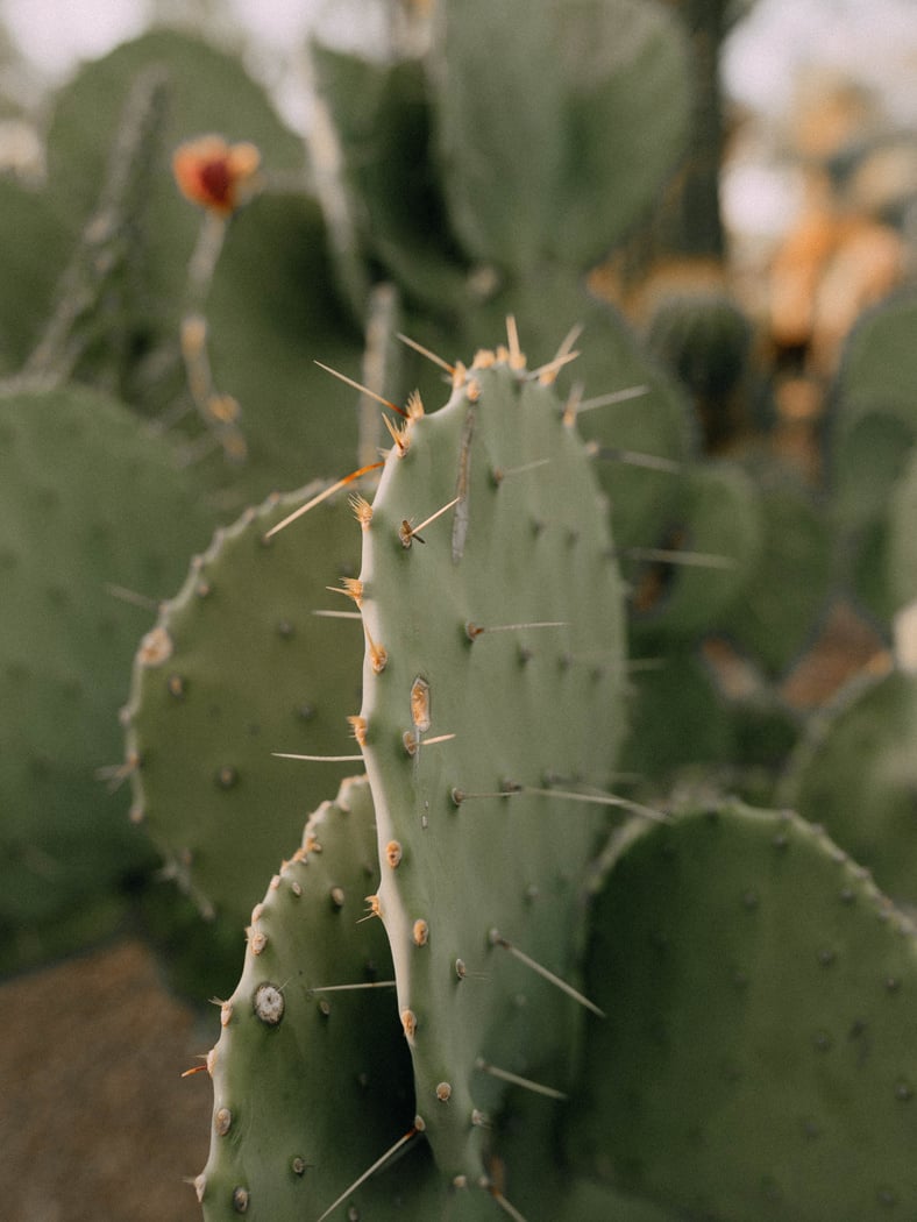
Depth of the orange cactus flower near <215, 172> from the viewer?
Around 68.4 centimetres
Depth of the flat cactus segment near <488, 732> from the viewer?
Around 43.2 centimetres
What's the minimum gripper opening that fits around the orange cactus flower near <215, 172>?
Around 3.7 centimetres
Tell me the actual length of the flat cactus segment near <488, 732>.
Around 23.0 centimetres
